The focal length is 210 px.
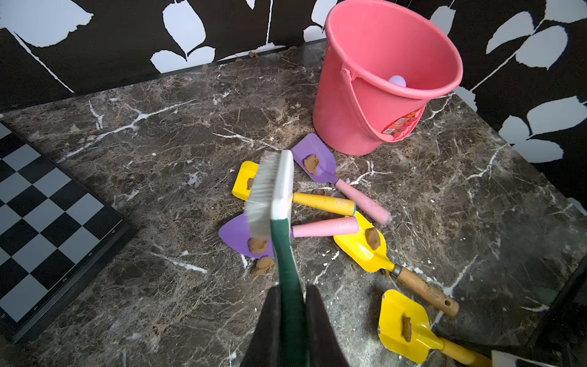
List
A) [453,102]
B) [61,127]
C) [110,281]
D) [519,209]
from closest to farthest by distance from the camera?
1. [110,281]
2. [61,127]
3. [519,209]
4. [453,102]

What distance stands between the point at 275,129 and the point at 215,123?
0.390 ft

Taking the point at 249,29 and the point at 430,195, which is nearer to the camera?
the point at 430,195

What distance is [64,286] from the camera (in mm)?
239

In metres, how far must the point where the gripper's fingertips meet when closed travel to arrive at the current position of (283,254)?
0.017

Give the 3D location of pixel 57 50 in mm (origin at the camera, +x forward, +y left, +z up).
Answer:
(350, 394, 204)

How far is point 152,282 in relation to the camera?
277 mm

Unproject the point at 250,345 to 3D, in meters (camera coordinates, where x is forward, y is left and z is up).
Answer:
(0.064, 0.012, -0.049)

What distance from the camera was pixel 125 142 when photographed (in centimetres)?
35.9

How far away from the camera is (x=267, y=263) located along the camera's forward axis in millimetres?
298

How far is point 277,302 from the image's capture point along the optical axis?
3.17 inches

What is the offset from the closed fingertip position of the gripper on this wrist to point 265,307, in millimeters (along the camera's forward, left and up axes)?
(-16, 9, 4)

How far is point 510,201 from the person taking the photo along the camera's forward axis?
0.439 meters

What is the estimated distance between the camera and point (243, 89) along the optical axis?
458 mm

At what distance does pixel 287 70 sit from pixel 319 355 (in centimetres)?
54.0

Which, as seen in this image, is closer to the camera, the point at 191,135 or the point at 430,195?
the point at 191,135

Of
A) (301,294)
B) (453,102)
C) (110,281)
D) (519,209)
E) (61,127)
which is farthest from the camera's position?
(453,102)

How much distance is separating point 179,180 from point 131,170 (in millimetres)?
78

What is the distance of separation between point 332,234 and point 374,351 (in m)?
0.155

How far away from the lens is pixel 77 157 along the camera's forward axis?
1.096 feet

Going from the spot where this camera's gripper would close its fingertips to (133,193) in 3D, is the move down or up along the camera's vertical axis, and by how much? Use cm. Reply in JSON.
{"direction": "up", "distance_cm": 2.8}

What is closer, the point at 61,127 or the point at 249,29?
the point at 61,127

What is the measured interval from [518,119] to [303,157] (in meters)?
0.615

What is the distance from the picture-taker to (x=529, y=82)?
50.6 centimetres

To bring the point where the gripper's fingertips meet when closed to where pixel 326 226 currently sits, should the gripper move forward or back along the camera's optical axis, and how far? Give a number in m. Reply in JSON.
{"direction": "forward", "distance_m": 0.224}

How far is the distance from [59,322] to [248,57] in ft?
1.844

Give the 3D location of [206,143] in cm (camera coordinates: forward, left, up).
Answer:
(38.4, 15.2, 6.1)
